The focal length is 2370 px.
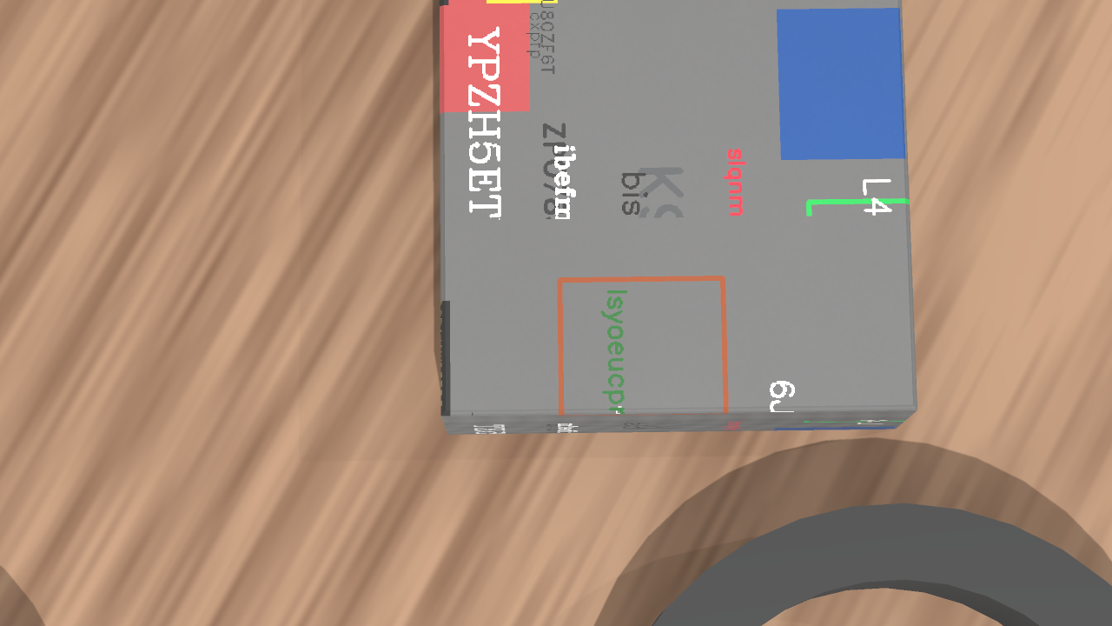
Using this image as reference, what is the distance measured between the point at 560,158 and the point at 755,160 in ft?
0.105

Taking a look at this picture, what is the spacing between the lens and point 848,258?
1.271 feet

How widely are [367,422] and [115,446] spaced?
43mm

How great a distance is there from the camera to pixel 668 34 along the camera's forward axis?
394mm

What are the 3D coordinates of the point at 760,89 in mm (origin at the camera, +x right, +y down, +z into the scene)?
(34, -37, 392)

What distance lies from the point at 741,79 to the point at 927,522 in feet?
0.259

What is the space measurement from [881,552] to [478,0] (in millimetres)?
113

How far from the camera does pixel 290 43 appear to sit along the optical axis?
421 mm

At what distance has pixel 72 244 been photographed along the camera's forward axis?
1.361ft

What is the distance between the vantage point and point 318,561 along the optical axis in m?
0.406

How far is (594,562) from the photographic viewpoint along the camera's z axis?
1.331 ft

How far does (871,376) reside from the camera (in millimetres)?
384

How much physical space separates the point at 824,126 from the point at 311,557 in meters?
0.114

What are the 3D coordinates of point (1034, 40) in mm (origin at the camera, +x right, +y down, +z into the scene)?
(85, -48, 421)

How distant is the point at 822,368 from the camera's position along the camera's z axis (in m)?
0.384

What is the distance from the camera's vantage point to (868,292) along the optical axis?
386 millimetres

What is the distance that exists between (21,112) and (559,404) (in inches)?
4.46

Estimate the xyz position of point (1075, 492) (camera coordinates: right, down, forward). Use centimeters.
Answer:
(8.9, 3.1, 40.8)
